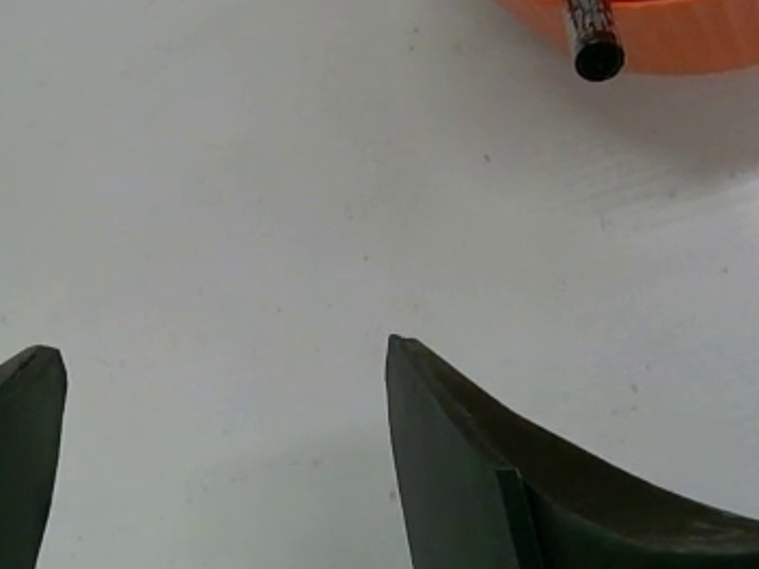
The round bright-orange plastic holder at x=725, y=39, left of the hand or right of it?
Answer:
Right!
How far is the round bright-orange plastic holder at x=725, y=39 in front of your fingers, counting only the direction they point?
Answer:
10 cm in the pointing direction.
